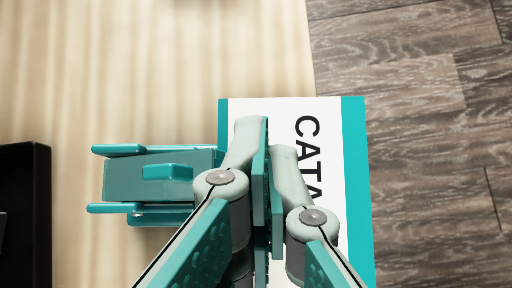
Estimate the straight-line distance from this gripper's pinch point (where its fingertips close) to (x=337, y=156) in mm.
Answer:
130

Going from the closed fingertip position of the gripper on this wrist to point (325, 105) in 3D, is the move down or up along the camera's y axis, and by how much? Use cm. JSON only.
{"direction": "up", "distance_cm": 4.4}

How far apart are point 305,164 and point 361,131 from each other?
0.048 metres

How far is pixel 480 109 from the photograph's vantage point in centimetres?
102.8

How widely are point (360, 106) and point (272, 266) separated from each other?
132 millimetres

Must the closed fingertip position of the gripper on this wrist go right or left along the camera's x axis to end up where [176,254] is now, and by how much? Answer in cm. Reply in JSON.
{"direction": "left", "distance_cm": 2.0}

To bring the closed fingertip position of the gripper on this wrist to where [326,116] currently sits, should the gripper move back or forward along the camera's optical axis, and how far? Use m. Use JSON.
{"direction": "forward", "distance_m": 0.124}

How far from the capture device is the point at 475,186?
98.9 cm

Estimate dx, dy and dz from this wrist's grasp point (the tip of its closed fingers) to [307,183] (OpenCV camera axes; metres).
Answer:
(0.033, 0.014, 0.115)

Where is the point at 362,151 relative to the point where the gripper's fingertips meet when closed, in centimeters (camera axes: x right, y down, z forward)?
(7.3, -0.9, 11.8)

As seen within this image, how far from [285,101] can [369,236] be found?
11.4 cm

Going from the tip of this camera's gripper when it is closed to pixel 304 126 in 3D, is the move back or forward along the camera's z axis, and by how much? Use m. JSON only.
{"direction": "forward", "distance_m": 0.123}

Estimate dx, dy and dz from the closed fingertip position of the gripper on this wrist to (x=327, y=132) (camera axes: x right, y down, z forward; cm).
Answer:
(4.8, -2.3, 12.1)

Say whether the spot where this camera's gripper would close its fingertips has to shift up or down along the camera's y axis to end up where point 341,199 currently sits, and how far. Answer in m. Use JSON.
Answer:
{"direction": "down", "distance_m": 0.025}

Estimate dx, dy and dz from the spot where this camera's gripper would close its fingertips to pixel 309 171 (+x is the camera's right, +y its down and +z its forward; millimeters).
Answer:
(34, 5, 117)

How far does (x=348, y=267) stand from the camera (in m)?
0.079

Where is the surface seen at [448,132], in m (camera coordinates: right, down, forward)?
(0.572, -0.034, 1.021)

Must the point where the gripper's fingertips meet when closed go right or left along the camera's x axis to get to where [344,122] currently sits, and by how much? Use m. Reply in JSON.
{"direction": "right", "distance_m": 0.061}

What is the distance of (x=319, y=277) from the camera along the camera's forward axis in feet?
0.261

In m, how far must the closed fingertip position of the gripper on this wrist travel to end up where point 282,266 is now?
0.128
